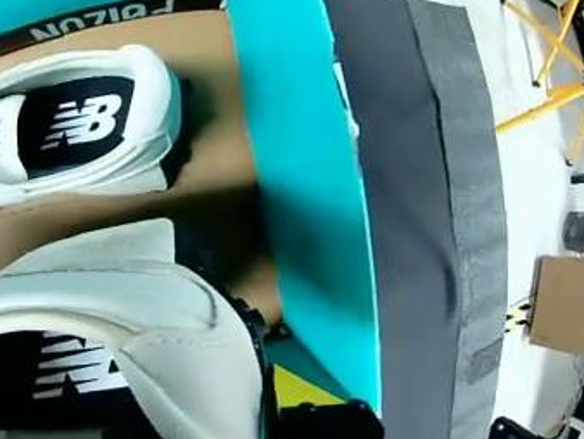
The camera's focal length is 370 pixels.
Query: Ranking the spot at pixel [474, 370] and the spot at pixel [298, 349] by distance from the camera, which comes out farther?
Result: the spot at pixel [474, 370]
Query: Ranking the spot at pixel [192, 11] and the spot at pixel [355, 156] by distance from the camera, which comes out farther?
Result: the spot at pixel [192, 11]
Query: Ranking the spot at pixel [515, 315] and the spot at pixel [439, 341] by distance from the camera, which comes out farther?
Result: the spot at pixel [515, 315]
Query: Not the pixel distance, the real one: how far is the spot at pixel [515, 315] from the spot at pixel [192, 11]? (Unit: centimeters)
Result: 183.5 cm
Query: How far back from the lens is the spot at pixel [106, 125]? (Unit: centimeters)
Result: 20.4 cm
Query: Distance between the spot at pixel [355, 156] and the spot at pixel [298, 349] please
(Unit: centimeters)
Result: 15.9 cm
